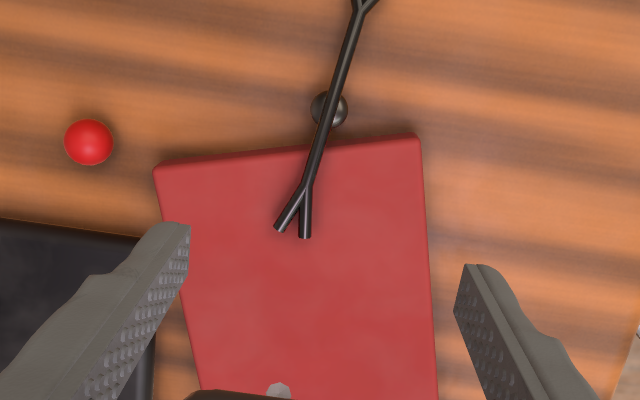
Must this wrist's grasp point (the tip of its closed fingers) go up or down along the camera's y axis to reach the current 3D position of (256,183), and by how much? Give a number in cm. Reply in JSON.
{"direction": "up", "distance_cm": 3.0}

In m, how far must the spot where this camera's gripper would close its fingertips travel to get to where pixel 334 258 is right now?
0.175

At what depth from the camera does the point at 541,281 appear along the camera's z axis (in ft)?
1.198

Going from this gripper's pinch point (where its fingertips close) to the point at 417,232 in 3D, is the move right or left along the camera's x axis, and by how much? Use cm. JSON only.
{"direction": "right", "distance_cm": 5.7}

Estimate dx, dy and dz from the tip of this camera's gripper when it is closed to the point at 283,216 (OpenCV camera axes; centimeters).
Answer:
(-2.2, -1.1, 15.4)

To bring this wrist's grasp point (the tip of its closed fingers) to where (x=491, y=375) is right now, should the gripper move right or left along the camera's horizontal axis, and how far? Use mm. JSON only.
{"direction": "right", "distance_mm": 39}

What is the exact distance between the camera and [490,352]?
13.1 cm

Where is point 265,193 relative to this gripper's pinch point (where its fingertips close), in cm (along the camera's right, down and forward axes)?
(-3.4, -2.5, 16.3)

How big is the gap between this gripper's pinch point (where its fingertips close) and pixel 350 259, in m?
0.176

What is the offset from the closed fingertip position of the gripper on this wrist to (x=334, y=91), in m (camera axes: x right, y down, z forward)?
(0.007, -0.081, 0.140)

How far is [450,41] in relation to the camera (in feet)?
1.050

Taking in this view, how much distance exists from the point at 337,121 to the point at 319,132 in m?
0.013

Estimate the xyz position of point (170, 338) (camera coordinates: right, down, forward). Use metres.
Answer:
(-0.105, 0.097, 0.389)

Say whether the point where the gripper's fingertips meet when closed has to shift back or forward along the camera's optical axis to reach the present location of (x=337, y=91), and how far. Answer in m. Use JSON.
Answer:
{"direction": "forward", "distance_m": 0.141}

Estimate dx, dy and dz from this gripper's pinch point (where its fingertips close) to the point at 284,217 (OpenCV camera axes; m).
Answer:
(-0.022, -0.011, 0.154)

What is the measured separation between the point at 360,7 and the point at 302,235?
5.15 inches

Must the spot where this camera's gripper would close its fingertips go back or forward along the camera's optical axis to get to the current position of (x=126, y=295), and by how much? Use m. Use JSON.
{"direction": "back", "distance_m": 0.046}

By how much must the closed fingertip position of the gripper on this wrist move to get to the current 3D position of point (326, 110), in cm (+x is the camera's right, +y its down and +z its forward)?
(0.2, -7.0, 14.2)

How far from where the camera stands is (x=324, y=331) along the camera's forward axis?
35.8 cm
